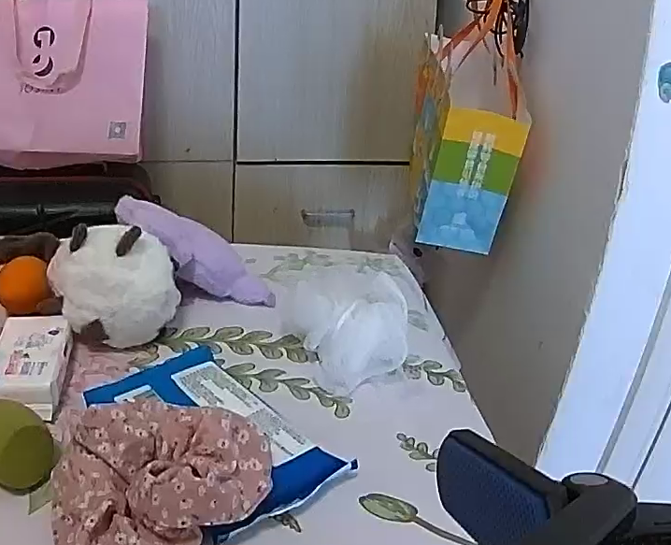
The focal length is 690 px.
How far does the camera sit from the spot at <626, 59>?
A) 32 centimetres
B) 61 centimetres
B

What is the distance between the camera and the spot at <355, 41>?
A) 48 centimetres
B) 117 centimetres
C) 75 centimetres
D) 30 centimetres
B

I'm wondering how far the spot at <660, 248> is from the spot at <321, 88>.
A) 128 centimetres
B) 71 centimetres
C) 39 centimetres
B

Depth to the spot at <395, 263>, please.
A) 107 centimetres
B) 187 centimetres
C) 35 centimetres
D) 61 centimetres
D

